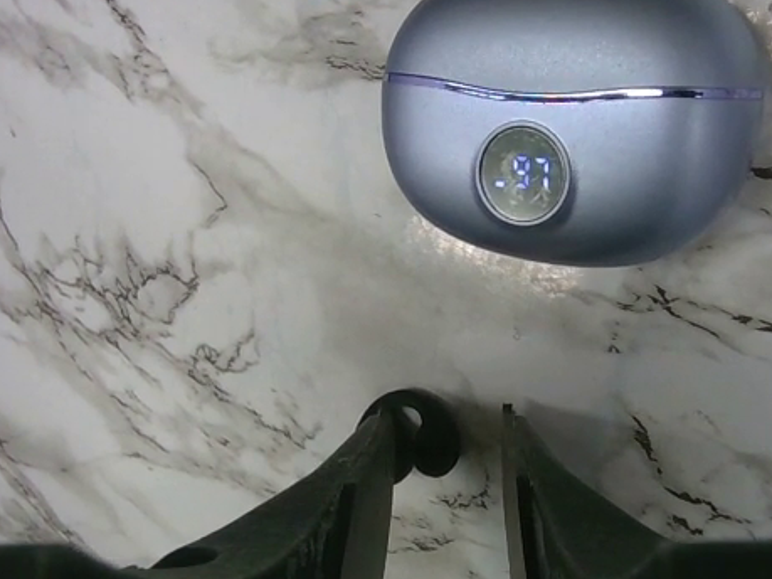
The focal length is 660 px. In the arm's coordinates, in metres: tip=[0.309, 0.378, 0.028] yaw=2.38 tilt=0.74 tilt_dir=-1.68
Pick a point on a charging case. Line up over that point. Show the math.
Charging case: pixel (576, 96)
Going straight down, the gripper lands at: (469, 416)
Gap right in the image ≈ 0.036 m
Gap up in the image ≈ 0.069 m
Image right, in the arm's axes = (cos(yaw), sin(yaw)) = (cos(2.38), sin(2.38)) = (-0.724, 0.690)
Image up, in the arm's axes = (-sin(yaw), cos(yaw)) = (-0.690, -0.724)
Move = gap right * image right + gap up * image up = 0.036 * (-0.724, 0.690) + 0.069 * (-0.690, -0.724) = (-0.074, -0.025) m
Target = tip + move = (0.309, 0.378) + (-0.074, -0.025) = (0.235, 0.353) m
Distance to move = sqrt((-0.074)^2 + (-0.025)^2) = 0.078 m
Lined up already (within 0.02 m)? 0.078 >= 0.02, so no
